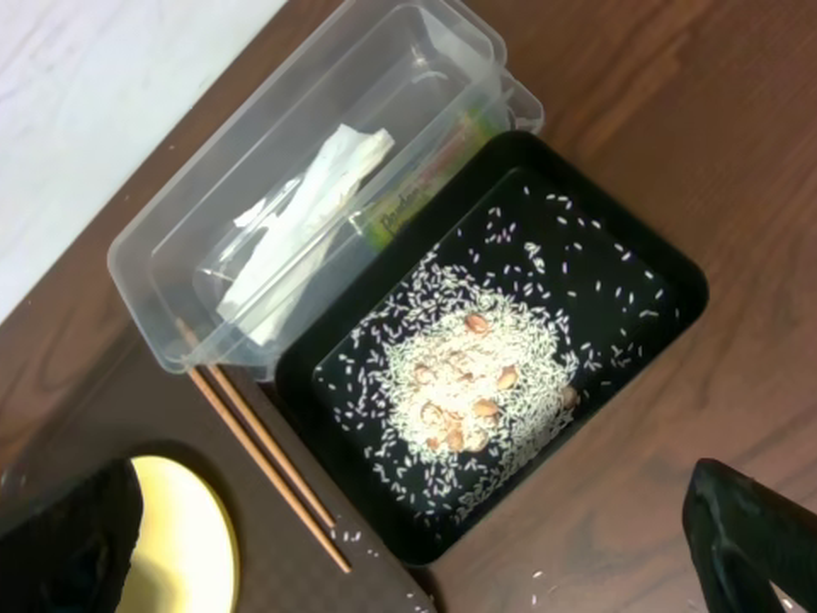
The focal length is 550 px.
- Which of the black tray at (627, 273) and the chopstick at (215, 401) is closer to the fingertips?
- The black tray
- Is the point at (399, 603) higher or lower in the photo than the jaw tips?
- Lower
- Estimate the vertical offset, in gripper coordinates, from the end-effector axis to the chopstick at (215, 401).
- 0.206 m down
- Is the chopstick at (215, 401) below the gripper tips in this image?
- No
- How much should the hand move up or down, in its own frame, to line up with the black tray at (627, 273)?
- 0.069 m down
